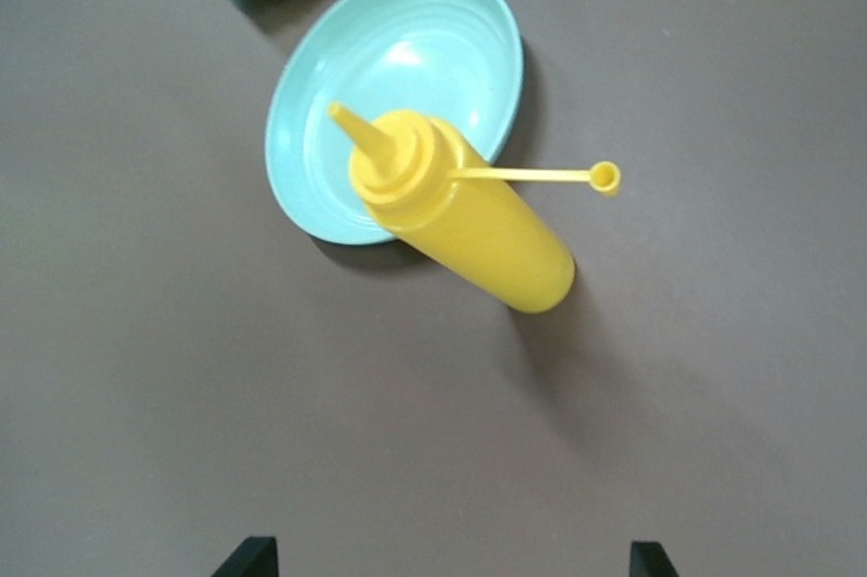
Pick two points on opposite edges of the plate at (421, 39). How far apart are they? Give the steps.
Actual size ~ 19.7 cm
Opposite edges: (275, 189), (508, 8)
Size in the image = sqrt((508 - 275)**2 + (189 - 8)**2) = 295 px
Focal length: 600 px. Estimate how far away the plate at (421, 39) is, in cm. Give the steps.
Depth = focal length * actual size / size in the image = 600 * 19.7 / 295 = 40.1 cm
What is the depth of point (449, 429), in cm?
35.3
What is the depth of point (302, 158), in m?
0.431
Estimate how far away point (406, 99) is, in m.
0.409
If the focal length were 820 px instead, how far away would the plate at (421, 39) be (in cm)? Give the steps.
Depth = focal length * actual size / size in the image = 820 * 19.7 / 295 = 54.8 cm
